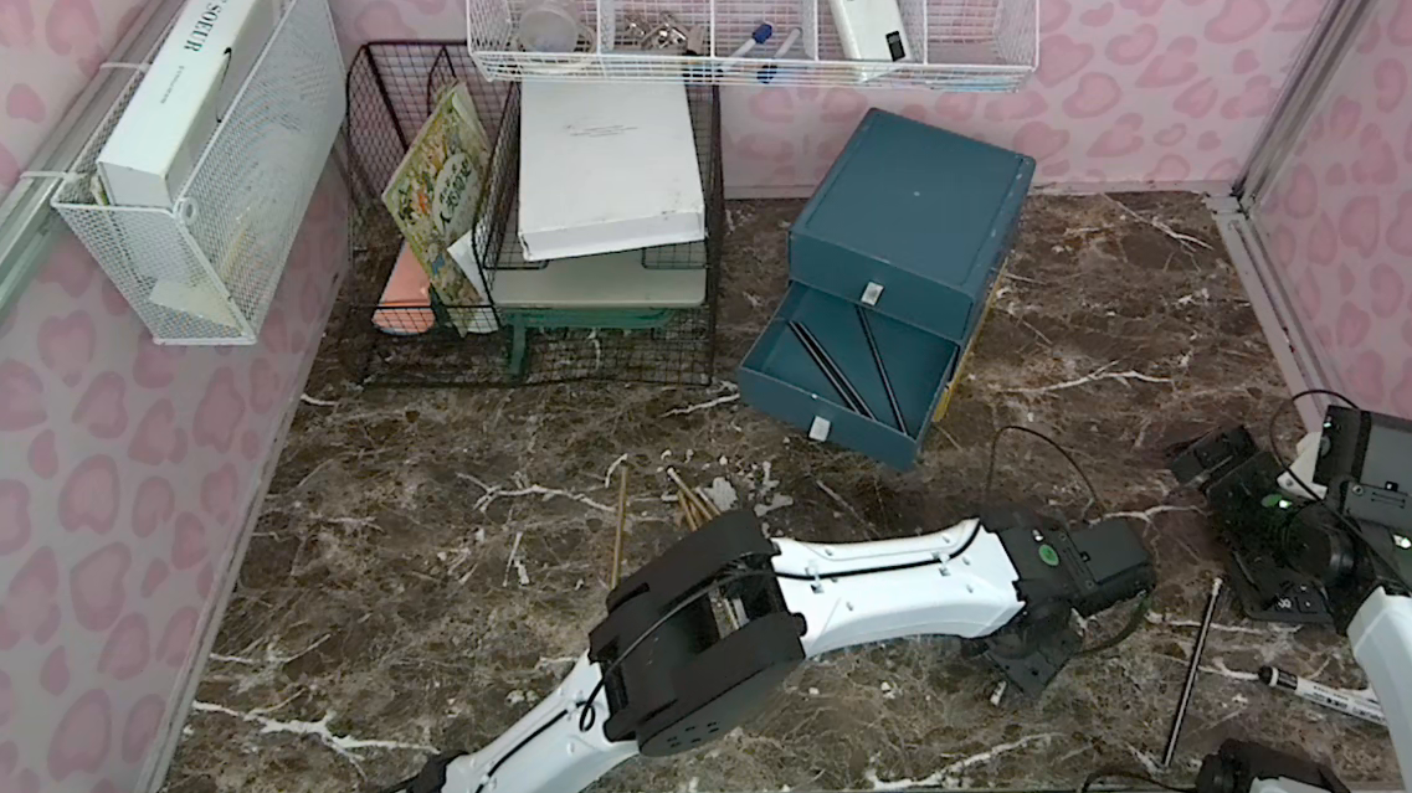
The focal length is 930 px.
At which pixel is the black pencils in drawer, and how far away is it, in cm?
(835, 376), 95.2 cm
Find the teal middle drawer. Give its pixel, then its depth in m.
(874, 380), 0.947 m
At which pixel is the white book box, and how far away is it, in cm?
(150, 154), 67.0 cm
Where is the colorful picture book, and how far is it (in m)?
(440, 195), 1.013 m
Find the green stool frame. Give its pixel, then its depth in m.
(518, 320), 0.977 m
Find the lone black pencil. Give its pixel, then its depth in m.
(1195, 660), 0.847 m
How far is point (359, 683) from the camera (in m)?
0.847
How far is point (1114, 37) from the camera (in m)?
1.101
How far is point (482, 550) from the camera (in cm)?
92.6
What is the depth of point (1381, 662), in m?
0.532
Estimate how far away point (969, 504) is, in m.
0.959
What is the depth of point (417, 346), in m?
1.087
